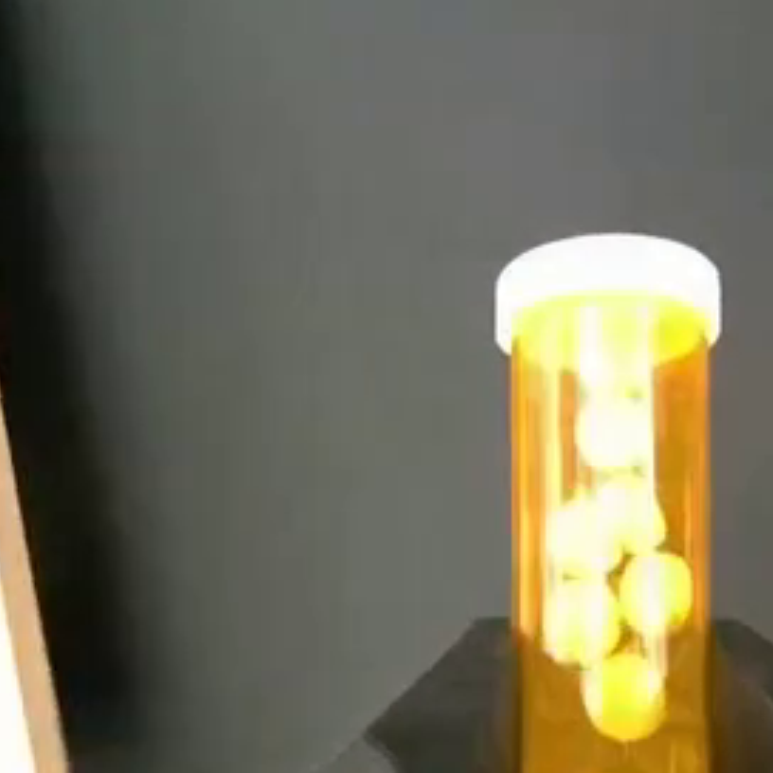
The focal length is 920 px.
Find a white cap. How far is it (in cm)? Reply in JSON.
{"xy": [589, 262], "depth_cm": 9.9}
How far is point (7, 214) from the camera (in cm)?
27.3
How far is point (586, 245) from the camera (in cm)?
9.9
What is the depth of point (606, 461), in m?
0.097
